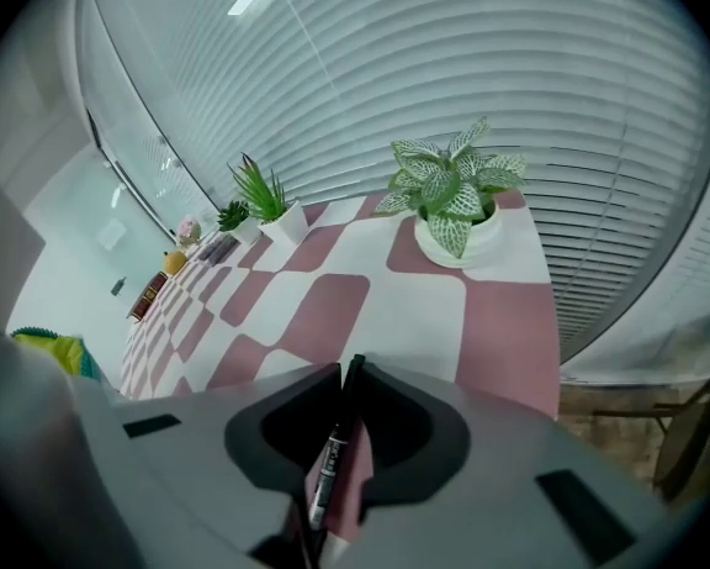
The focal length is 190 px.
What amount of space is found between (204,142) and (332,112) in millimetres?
381

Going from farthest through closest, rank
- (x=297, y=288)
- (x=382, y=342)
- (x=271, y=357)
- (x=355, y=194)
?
1. (x=355, y=194)
2. (x=297, y=288)
3. (x=271, y=357)
4. (x=382, y=342)

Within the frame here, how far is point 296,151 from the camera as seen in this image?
278 mm

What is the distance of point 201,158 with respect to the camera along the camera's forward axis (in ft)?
1.192

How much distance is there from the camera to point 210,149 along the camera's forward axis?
0.330m

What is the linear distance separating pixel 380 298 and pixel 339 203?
0.674ft

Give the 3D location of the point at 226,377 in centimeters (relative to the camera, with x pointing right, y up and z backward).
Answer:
(-12.6, -9.3, -15.2)

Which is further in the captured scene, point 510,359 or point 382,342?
point 382,342

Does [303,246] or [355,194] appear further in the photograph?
[355,194]

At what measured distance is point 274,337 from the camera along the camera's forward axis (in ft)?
0.526

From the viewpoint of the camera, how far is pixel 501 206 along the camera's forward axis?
149 millimetres

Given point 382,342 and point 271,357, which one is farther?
point 271,357

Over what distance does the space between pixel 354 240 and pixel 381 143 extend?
15.6 cm

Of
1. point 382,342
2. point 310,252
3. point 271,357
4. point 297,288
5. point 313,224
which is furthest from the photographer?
point 313,224

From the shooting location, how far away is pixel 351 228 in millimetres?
220

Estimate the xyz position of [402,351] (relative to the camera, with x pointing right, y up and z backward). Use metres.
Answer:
(0.030, -0.042, -0.113)

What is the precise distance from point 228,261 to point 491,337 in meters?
0.423

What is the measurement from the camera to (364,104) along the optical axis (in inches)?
7.18

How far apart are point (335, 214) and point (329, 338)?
193mm

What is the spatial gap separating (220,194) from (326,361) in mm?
630

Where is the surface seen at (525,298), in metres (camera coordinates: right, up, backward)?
(0.112, -0.010, -0.097)

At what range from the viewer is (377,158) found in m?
0.245

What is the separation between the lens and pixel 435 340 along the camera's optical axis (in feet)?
0.355
